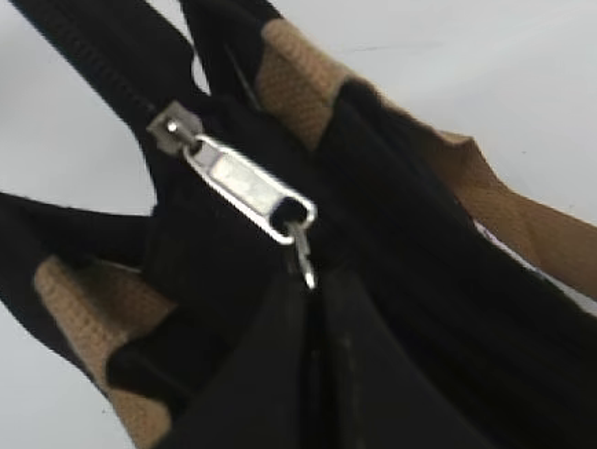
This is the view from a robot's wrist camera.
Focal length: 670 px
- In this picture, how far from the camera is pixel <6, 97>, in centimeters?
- Pixel <6, 97> sits about 42.4 centimeters away.
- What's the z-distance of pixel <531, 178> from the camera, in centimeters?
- Approximately 33.5 centimeters.
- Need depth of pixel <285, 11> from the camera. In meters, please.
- Close to 0.403 meters.
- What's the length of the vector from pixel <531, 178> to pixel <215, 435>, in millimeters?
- They're about 293 millimeters apart.
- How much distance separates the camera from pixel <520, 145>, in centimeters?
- Close to 34.3 centimeters.
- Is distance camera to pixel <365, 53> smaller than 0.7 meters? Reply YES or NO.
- YES
